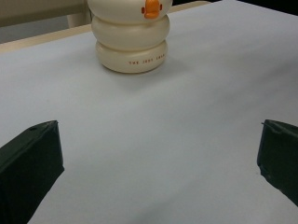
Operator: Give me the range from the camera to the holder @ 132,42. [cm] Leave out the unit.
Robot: 24.2
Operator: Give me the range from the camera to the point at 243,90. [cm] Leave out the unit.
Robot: 25.8
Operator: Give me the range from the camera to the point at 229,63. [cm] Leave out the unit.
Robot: 30.8
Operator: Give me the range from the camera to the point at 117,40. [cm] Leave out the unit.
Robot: 24.3
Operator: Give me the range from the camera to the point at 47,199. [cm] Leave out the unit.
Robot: 14.9
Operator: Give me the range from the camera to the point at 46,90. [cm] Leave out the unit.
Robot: 24.5
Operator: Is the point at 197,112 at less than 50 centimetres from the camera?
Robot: yes
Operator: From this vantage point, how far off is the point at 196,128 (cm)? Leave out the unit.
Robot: 20.9
